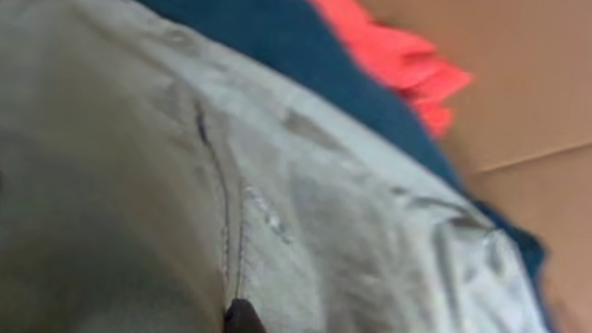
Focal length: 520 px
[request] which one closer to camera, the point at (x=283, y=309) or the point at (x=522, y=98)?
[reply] The point at (x=283, y=309)
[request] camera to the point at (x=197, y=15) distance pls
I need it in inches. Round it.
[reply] 12 in
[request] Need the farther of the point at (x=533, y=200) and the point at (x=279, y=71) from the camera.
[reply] The point at (x=533, y=200)
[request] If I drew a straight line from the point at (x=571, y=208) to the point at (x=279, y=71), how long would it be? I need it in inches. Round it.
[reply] 10 in
